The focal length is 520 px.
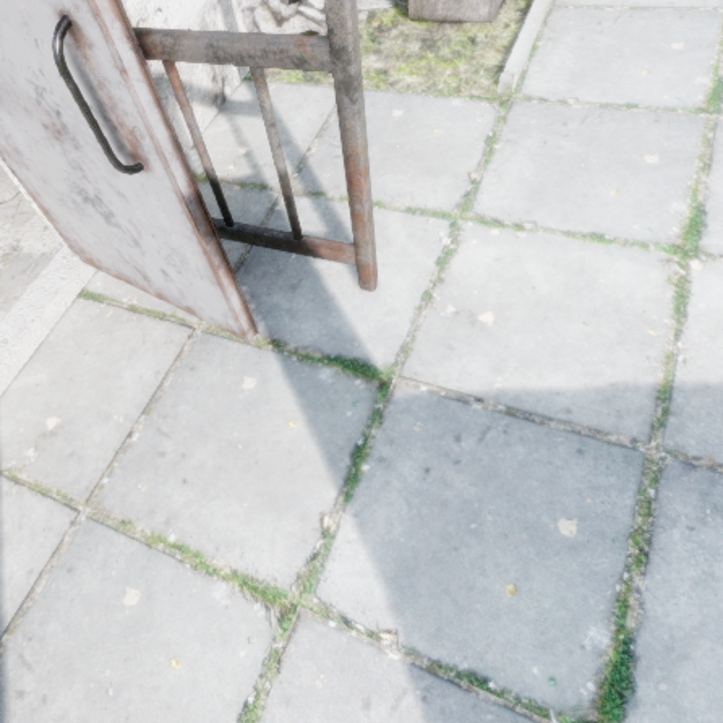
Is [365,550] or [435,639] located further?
[365,550]

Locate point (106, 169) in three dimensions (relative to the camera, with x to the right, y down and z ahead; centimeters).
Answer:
(-90, -67, 179)

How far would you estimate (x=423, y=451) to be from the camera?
2.07 m

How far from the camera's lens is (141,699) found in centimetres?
162

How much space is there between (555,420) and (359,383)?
792 mm

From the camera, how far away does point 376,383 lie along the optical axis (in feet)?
7.41

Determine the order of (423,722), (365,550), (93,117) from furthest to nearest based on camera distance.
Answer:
1. (365,550)
2. (423,722)
3. (93,117)

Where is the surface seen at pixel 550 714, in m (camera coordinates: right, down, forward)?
(0.57, 1.07, 1.56)

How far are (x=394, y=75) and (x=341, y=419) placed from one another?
2483 millimetres

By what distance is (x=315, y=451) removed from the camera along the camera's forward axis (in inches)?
82.6

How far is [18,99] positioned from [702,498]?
8.93 feet

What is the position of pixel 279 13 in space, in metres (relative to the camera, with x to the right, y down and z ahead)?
(-0.61, -2.46, 3.90)

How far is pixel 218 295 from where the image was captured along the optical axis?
2.11m

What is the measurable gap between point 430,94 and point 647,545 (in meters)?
2.78

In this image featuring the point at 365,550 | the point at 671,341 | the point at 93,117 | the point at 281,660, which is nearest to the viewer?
the point at 93,117

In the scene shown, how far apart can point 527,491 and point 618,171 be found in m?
1.80

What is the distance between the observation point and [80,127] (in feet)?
5.48

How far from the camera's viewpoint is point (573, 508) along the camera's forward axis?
190cm

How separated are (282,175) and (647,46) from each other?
2548mm

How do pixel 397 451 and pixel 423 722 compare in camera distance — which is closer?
pixel 423 722

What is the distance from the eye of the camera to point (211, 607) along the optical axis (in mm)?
1778

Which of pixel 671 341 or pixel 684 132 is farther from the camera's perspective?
pixel 684 132

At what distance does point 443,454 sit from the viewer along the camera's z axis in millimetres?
2053
